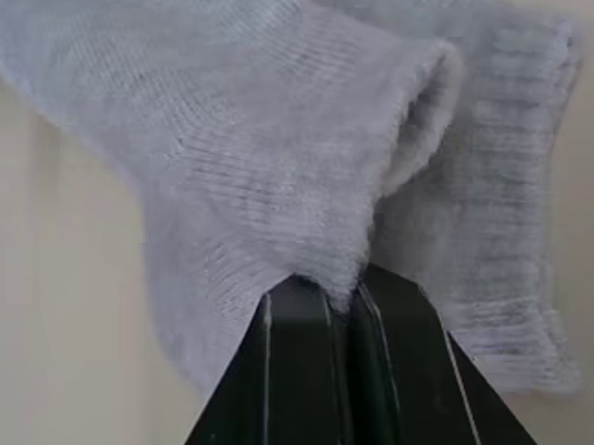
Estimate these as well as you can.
What's the distance from my viewpoint to the spot at (420,2)? (Unit: cm) approx. 13.8 cm
Please identify which of the spot at (324,43) and the point at (379,166) is nearest the camera. the point at (379,166)
For this image, determine the depth of the spot at (491,228). (Unit: cm) approx. 11.3 cm
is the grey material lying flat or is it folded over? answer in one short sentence it's folded over on itself.
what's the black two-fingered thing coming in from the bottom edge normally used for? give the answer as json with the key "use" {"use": "gripping and picking things up"}
I'd like to know the distance between the point at (379,166) and the spot at (225,298). (Unit: cm) approx. 3.1 cm
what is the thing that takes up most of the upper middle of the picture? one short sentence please it's a soft, light grey knitted piece of fabric, maybe a sock or other clothing.
